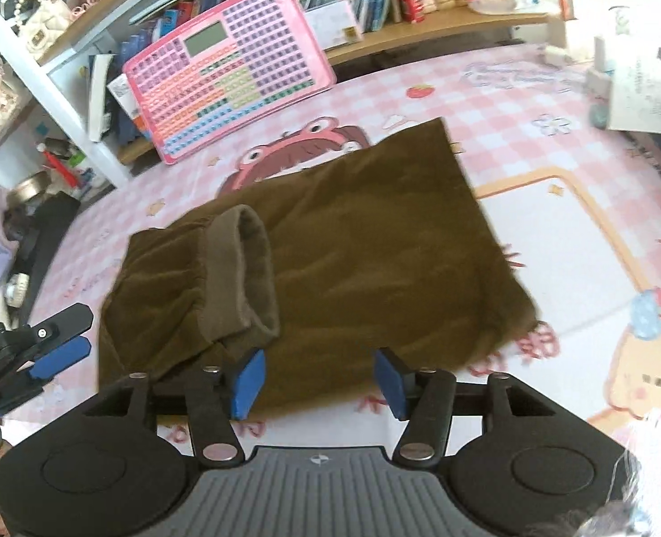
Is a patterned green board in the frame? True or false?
False.

